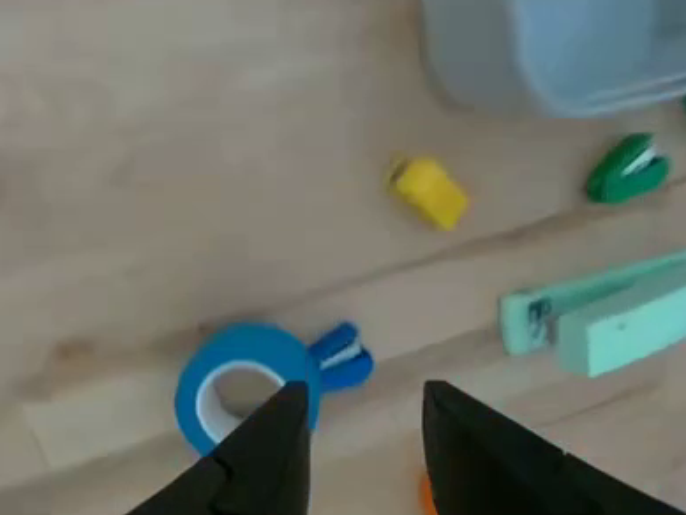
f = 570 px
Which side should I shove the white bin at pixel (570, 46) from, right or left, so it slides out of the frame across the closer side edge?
left
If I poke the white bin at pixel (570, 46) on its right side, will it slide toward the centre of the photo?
yes
